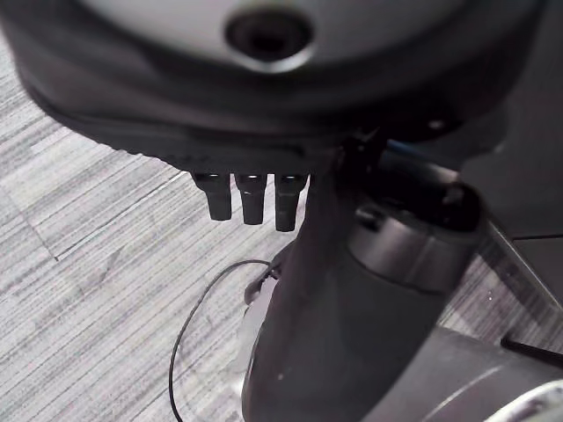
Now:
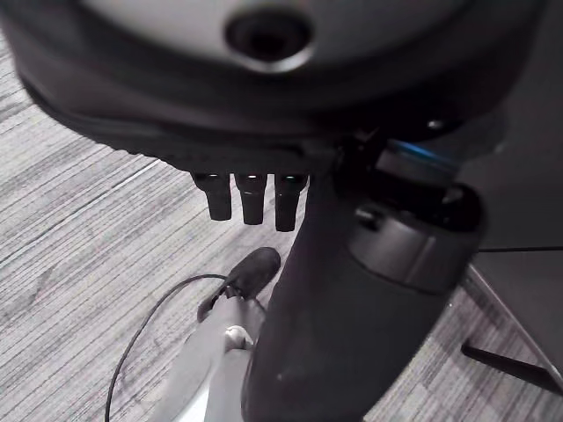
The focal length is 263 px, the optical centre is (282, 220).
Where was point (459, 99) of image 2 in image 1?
on the gripper
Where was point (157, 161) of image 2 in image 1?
[50, 121]
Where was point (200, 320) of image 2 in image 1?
on the gripper
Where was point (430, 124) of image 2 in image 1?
on the gripper
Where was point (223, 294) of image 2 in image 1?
on the gripper
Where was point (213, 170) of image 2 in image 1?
on the gripper
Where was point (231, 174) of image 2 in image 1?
on the gripper
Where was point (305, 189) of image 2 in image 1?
on the gripper
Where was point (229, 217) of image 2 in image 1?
on the gripper
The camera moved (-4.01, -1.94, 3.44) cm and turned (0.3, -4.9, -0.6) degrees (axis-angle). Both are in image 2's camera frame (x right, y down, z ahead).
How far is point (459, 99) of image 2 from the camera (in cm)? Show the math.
Match in image 1: it moves with the camera, so can't triangulate
Estimated depth ≈ 5.0 cm
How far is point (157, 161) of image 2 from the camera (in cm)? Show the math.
Match in image 1: (50, 121)
Lens distortion: small
Without the rotation = (50, 121) rotated by (-0.3, 4.9, 0.6) degrees = (89, 127)
Parallax in x = 89 − 157 = -68 px
Pixels from centre = 89 − 282 = -193 px
Depth = (focal length × move right − pixels from centre × move ahead) ÷ parallax = (263 × (-4.01) − (-193) × 3.44) ÷ (-68) = (-1054.63 − (-663.92)) ÷ (-68) = -390.71 ÷ (-68) = 5.7 cm
